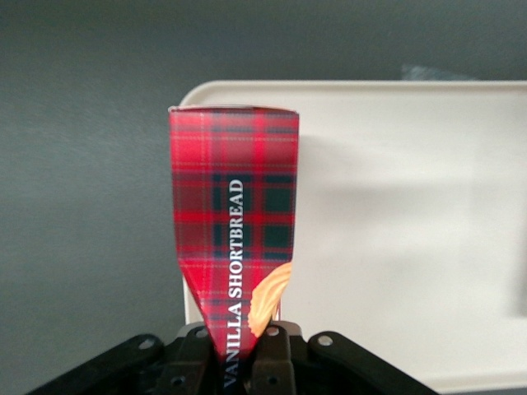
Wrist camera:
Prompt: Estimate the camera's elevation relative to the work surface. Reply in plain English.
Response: The camera is at 0.25 m.

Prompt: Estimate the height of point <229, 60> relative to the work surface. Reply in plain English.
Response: Its height is 0.00 m.

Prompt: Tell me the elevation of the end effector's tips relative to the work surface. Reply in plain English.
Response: I'd estimate 0.10 m.

